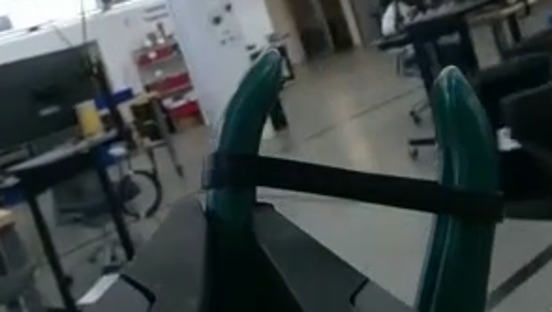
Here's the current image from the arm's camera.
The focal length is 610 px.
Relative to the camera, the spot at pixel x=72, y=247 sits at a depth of 3.98 m.
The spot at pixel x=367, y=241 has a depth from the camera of 3.52 m.
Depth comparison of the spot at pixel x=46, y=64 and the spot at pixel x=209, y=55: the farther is the spot at pixel x=209, y=55.
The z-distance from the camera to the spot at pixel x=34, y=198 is 3.14 m.
